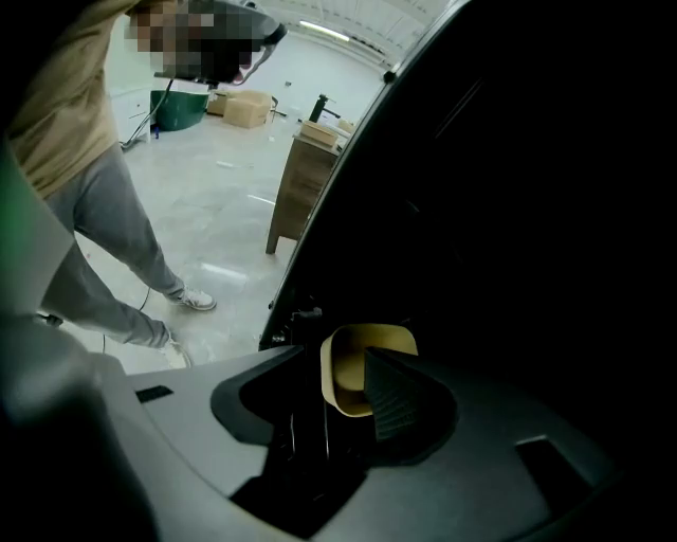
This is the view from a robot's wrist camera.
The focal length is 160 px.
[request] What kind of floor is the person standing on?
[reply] A glossy, light-coloured floor
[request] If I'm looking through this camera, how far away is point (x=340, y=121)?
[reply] 3665 millimetres
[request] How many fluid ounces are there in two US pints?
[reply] There are 32 US fluid ounces in two US pints.
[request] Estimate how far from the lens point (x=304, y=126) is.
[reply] 536 millimetres
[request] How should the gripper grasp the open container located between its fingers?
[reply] It should close gently on the container's wall, keeping it upright and avoiding excessive force that might deform it.
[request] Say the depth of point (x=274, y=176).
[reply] 1582 millimetres
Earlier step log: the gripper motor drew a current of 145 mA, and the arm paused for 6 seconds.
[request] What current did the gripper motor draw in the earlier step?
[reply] 145 mA
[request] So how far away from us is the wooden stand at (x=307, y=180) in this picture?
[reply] 666 millimetres
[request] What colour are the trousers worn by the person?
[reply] Grey
